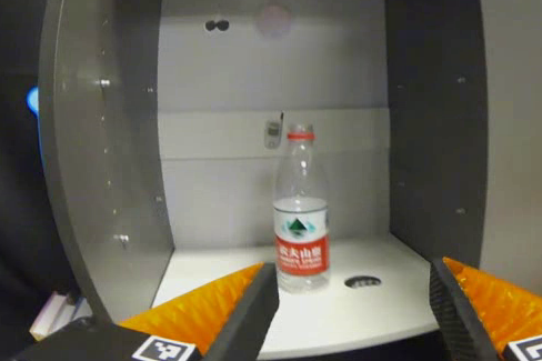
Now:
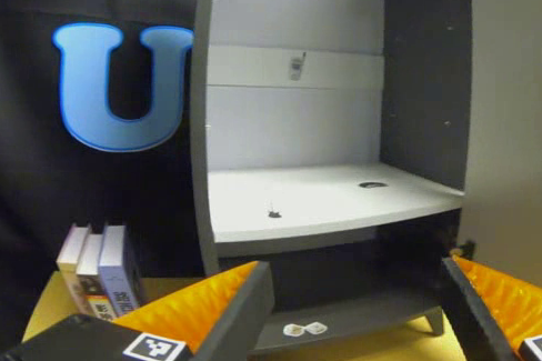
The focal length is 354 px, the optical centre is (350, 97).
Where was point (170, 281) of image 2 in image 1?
hidden
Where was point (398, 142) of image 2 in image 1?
[408, 215]
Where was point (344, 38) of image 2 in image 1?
[335, 88]
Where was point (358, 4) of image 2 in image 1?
[350, 43]
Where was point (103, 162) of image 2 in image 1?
hidden
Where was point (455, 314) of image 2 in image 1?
on the gripper
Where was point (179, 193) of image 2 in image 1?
hidden
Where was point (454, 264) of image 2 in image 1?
on the gripper
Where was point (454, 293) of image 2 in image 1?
on the gripper
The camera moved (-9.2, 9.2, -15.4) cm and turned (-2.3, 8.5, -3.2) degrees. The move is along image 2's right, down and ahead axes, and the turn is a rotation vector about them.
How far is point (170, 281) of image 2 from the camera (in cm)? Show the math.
In image 1: hidden, so can't triangulate
Depth by eye: about 63.1 cm
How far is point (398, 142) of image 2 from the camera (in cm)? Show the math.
In image 1: (408, 215)
Lens distortion: too large to triangulate
Depth by eye: about 67.3 cm
